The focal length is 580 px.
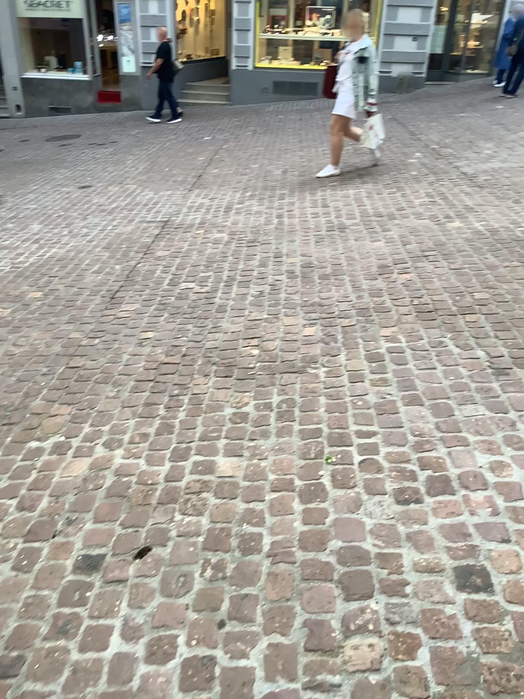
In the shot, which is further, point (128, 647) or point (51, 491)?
point (51, 491)

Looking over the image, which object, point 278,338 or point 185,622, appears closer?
point 185,622

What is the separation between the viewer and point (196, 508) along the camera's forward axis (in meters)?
2.04

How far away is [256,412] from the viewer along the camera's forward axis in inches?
100

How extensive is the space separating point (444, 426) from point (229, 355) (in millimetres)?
1181

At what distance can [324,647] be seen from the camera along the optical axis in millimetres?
1522

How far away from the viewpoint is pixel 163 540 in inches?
75.3

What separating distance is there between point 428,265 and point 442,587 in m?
2.64

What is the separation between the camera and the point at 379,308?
3.35 metres

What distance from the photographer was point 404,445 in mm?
2229

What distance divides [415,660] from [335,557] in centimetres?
38

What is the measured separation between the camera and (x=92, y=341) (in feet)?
10.9

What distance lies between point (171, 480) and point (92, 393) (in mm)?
838

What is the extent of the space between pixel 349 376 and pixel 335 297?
3.10 feet

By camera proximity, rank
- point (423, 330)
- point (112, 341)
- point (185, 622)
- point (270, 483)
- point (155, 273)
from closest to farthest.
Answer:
point (185, 622) → point (270, 483) → point (423, 330) → point (112, 341) → point (155, 273)

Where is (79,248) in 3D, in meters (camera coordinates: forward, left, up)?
(4.91, 1.54, 0.79)

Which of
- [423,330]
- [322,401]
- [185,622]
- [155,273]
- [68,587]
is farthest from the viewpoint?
[155,273]

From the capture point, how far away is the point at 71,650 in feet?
5.24

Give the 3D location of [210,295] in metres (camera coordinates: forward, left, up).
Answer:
(3.79, 0.33, 0.31)

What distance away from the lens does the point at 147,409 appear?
264cm

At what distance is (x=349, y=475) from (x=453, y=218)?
3293 millimetres

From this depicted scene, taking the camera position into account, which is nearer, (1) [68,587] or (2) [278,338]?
(1) [68,587]

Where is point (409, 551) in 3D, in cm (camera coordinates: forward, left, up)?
(176, -45, -64)
